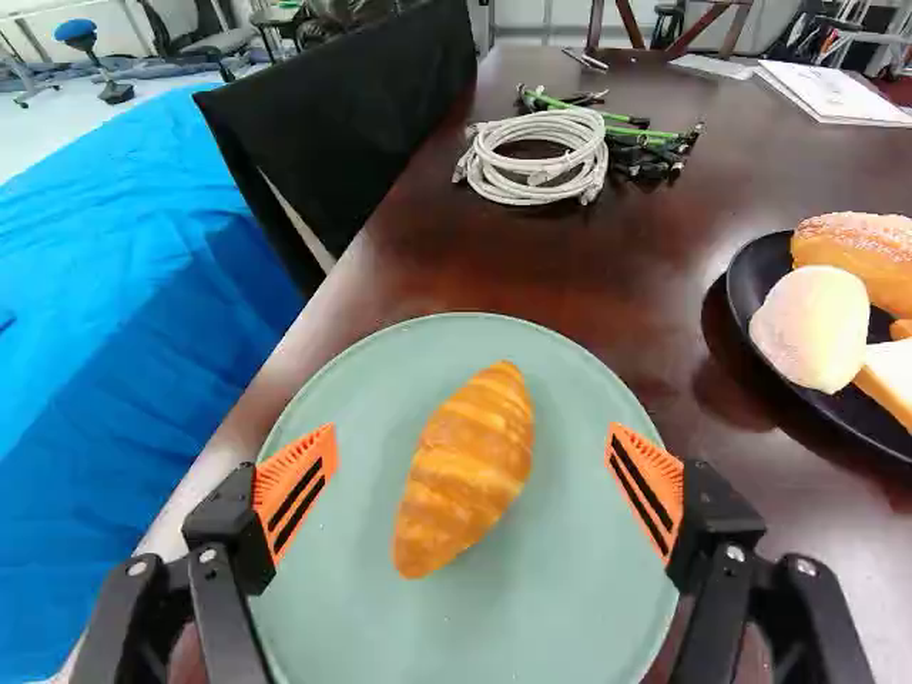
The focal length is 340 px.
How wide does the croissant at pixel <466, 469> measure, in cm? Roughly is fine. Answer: I'd estimate 6 centimeters.
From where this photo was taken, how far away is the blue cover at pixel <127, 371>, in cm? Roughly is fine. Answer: 63 centimeters from the camera.
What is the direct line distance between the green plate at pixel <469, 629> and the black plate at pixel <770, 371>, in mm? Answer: 284 millimeters
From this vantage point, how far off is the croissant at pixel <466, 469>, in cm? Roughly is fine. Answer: About 18 centimeters.
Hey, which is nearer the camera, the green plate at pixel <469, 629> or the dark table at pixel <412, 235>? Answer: The closer one is the green plate.
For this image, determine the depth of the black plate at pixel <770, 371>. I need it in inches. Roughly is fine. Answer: It's about 10 inches away.
